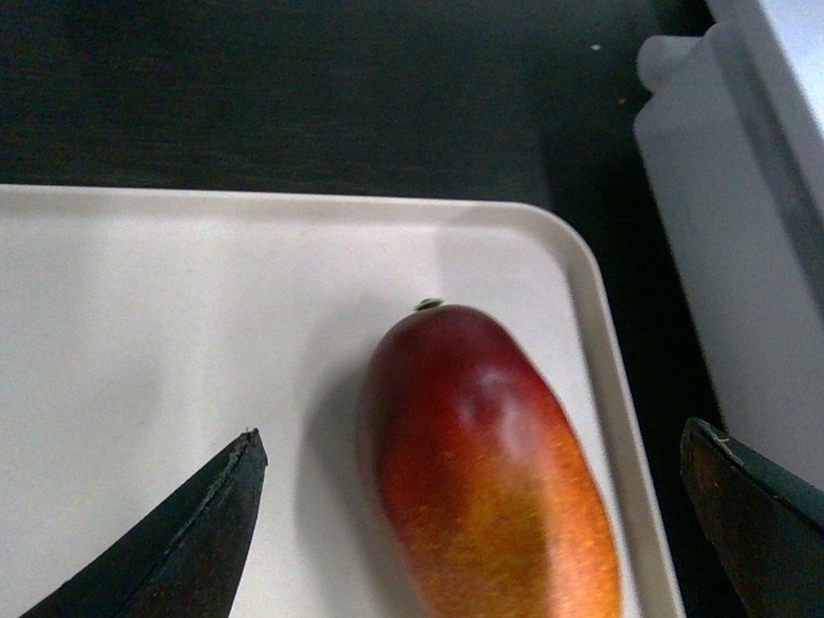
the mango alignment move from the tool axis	Right 5 millimeters and down 24 millimeters.
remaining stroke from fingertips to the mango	15 millimeters.
